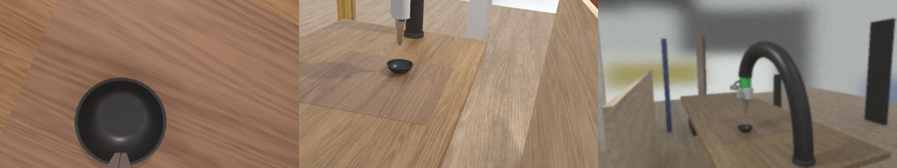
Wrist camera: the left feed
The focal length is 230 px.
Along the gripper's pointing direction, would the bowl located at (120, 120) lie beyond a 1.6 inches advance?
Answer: yes
